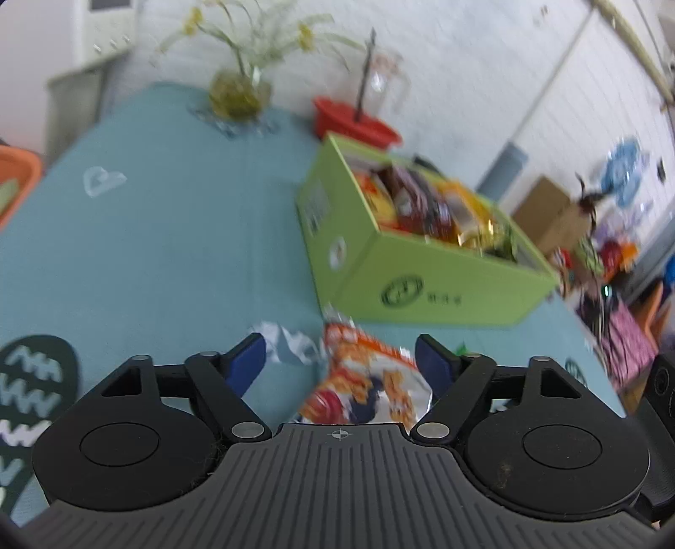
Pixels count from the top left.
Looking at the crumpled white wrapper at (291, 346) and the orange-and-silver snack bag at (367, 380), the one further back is the crumpled white wrapper.
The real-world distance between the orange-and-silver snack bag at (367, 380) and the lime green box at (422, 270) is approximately 0.099 m.
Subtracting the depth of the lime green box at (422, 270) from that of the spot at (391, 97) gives 0.397 m.
